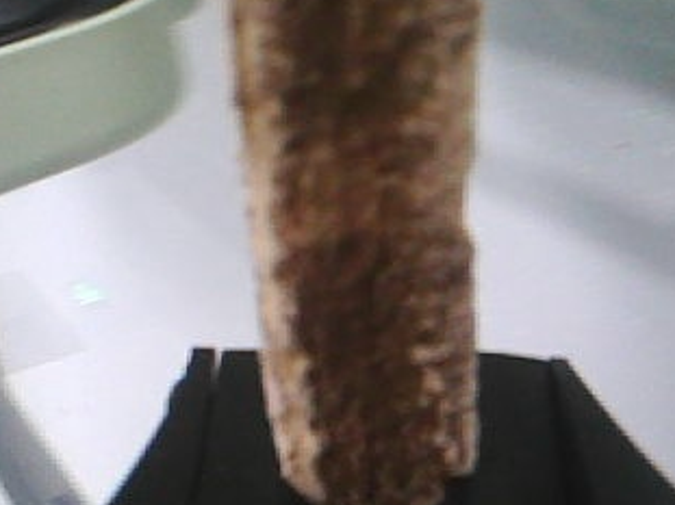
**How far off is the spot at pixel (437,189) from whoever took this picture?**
About 0.07 m

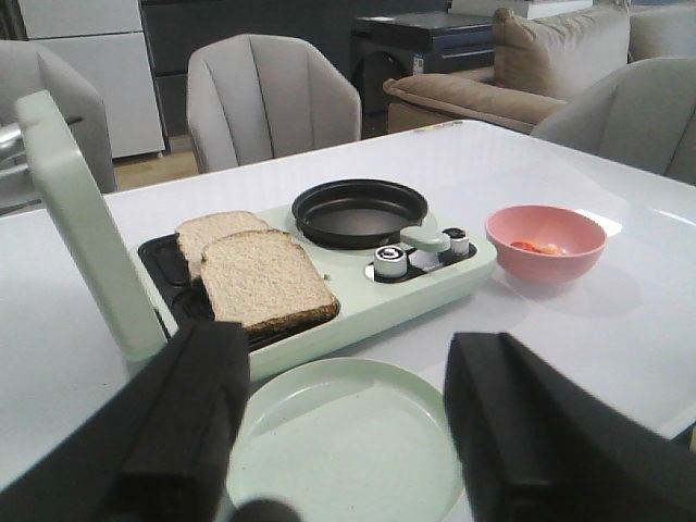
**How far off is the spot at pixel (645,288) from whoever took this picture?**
About 0.61 m

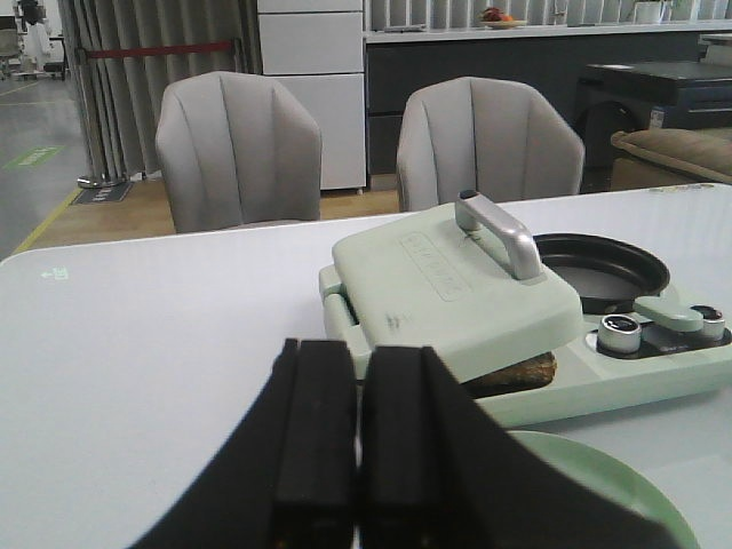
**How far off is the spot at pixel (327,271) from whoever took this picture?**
About 0.58 m

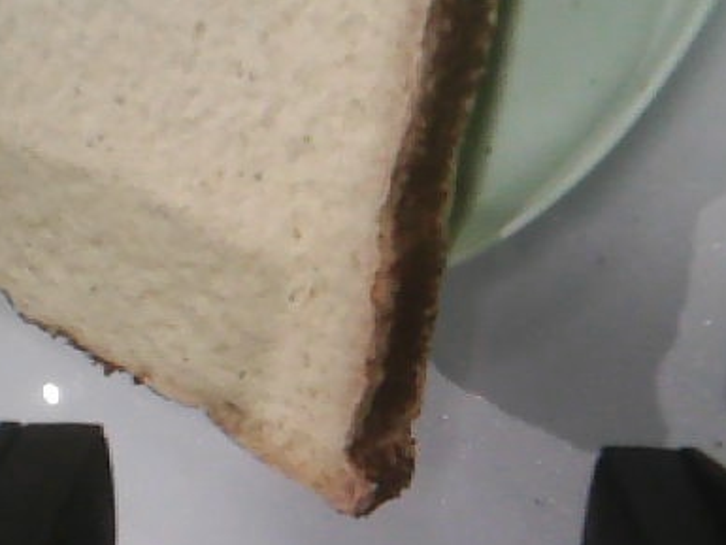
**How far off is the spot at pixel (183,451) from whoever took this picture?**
About 0.23 m

